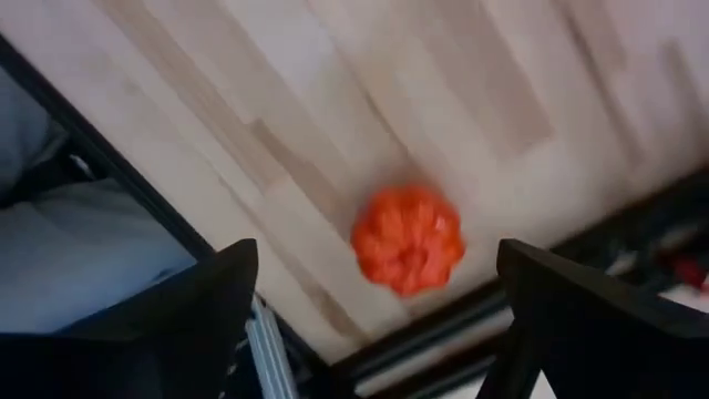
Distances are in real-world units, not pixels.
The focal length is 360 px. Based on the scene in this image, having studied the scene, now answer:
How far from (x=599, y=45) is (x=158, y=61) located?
302 mm

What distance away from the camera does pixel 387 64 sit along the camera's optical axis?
9.76 inches

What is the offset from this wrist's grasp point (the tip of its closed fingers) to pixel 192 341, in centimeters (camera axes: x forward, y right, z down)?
(-3.8, -4.3, 1.0)

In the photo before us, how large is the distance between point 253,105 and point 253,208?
8.3 centimetres

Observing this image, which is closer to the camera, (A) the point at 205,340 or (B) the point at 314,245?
(A) the point at 205,340

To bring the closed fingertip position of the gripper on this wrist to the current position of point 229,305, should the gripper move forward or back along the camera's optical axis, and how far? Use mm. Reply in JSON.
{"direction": "back", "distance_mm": 22}

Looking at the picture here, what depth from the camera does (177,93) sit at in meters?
0.268

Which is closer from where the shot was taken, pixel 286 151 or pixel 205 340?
pixel 205 340

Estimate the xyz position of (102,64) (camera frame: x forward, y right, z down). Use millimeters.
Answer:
(265, -185, -98)

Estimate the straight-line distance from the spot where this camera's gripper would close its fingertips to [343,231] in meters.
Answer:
0.189

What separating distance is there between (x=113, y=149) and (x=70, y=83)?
0.180 feet

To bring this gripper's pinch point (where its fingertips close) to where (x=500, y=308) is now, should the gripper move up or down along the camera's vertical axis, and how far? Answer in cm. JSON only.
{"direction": "down", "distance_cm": 7.2}

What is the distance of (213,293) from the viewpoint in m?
0.079

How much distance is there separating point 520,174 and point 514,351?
12.4cm

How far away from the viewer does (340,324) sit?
33.3cm

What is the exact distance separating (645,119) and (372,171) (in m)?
0.191

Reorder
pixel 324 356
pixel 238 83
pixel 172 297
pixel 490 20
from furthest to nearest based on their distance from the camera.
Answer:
1. pixel 324 356
2. pixel 238 83
3. pixel 490 20
4. pixel 172 297

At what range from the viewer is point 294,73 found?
25.5 cm

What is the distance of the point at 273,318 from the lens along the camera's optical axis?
1.062 feet

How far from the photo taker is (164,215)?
30.2cm

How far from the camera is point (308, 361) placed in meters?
0.340

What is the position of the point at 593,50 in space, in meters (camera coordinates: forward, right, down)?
(0.233, 0.156, -0.096)

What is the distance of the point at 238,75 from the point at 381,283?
7.01 inches

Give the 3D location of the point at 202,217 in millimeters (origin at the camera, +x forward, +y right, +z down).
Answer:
(305, -127, 17)

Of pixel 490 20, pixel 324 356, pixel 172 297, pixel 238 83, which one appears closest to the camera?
pixel 172 297

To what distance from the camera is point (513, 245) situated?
10.1 centimetres

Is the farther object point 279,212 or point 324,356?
point 324,356
